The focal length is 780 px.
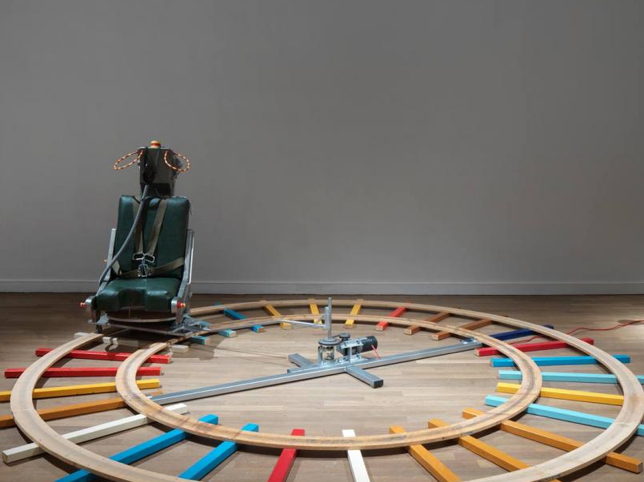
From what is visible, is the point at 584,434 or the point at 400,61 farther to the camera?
the point at 400,61

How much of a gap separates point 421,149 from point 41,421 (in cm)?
448

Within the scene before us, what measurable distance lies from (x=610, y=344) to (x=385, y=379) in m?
1.78

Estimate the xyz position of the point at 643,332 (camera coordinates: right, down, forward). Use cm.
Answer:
(235, 67, 557)

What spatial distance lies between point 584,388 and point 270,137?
3.97m

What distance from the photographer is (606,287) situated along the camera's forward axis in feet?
23.5

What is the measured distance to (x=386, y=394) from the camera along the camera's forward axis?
4176 mm

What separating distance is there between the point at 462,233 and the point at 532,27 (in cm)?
195

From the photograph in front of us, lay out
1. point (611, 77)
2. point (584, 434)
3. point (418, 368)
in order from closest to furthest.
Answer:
1. point (584, 434)
2. point (418, 368)
3. point (611, 77)

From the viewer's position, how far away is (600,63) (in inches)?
277

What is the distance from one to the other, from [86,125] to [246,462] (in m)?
4.82

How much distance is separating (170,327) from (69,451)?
7.02ft

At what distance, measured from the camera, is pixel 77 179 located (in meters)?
7.32

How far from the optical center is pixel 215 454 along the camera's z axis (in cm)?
326

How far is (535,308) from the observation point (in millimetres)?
6518

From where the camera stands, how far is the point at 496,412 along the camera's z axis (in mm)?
3698

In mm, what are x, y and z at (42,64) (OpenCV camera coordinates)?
(-2525, -1596, 7256)

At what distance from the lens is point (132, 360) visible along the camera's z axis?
4.68 metres

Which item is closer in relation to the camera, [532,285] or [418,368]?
[418,368]

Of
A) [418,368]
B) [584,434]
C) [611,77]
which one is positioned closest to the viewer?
[584,434]

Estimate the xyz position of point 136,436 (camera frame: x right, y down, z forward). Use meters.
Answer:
(-0.86, 0.91, 3.61)

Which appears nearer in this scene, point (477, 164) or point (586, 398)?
point (586, 398)

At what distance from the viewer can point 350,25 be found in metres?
7.15
